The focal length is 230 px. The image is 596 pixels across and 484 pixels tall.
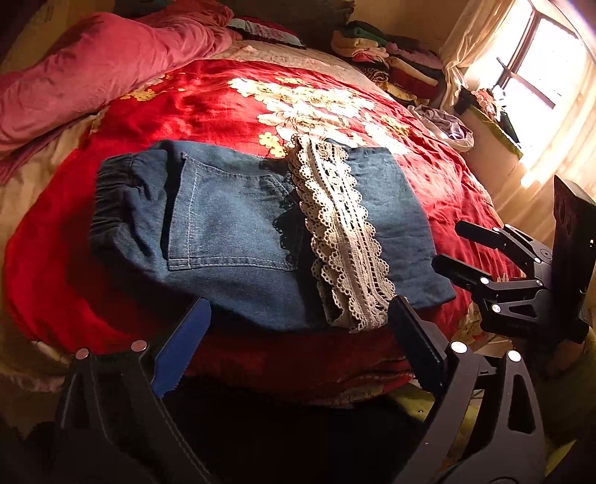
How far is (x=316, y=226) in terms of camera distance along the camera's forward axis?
0.191m

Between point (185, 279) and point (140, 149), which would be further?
point (140, 149)

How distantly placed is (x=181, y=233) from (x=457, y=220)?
402mm

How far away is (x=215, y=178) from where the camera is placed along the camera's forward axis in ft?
0.624

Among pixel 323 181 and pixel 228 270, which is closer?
pixel 228 270

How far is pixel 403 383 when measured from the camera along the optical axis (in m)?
0.215

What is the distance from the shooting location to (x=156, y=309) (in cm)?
13.0

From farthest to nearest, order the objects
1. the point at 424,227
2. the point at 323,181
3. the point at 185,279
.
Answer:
1. the point at 424,227
2. the point at 323,181
3. the point at 185,279

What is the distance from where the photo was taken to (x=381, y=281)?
0.631 feet

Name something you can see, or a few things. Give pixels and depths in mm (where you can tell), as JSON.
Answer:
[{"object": "bright window", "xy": [536, 63]}, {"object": "red floral blanket", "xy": [194, 97], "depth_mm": 290}]

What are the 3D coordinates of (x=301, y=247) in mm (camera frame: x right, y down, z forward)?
(3, 7, 189)

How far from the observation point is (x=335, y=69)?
0.920 metres

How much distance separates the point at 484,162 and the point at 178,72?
193.4cm

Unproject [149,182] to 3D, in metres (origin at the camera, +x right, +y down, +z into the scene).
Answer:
(-0.108, -0.041, 0.139)

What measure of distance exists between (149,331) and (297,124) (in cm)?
33.2

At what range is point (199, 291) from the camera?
4.81 inches

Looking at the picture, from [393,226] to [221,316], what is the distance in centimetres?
19.2

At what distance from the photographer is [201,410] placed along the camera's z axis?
0.119m
